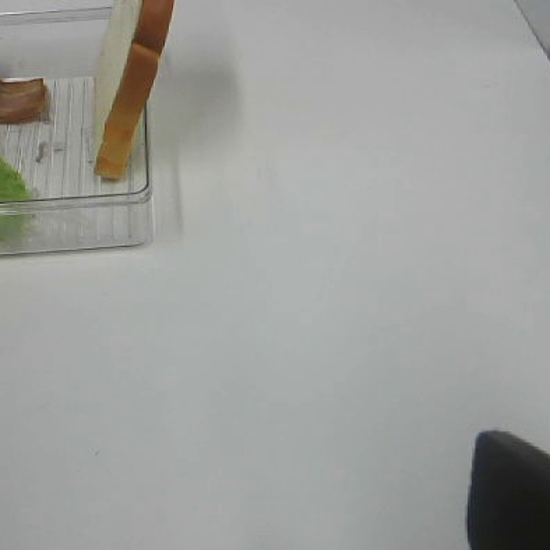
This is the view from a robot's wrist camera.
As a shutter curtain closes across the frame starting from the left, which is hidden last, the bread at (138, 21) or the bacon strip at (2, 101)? the bread
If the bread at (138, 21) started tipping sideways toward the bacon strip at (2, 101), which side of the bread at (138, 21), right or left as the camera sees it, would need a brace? left
